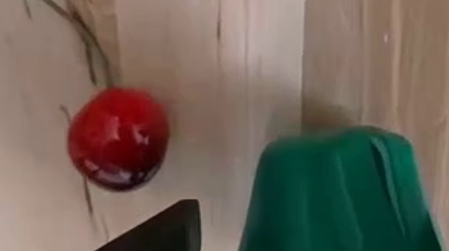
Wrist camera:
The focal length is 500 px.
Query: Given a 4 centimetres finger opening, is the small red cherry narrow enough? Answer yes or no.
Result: Yes
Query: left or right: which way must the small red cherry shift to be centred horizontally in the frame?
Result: Right
